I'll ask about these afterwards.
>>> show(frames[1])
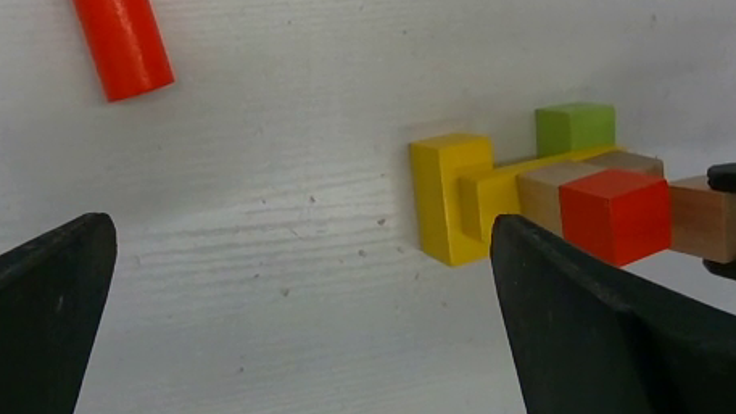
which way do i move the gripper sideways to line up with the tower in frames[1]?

right

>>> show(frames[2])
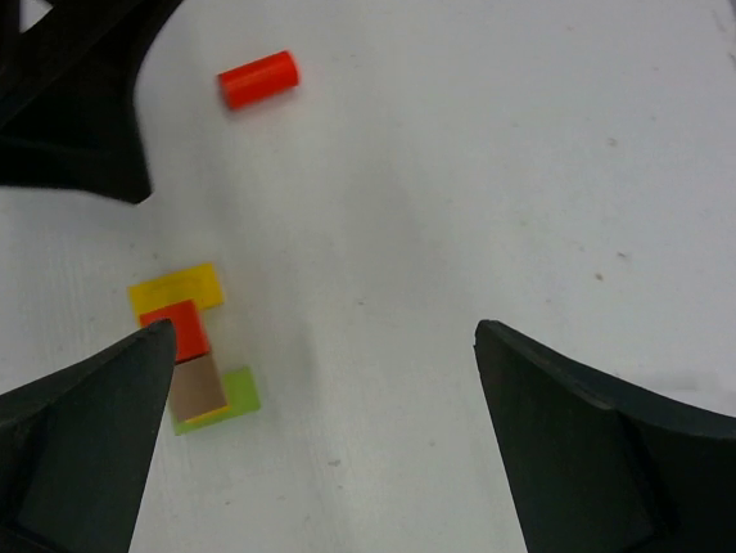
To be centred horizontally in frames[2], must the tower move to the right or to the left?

right

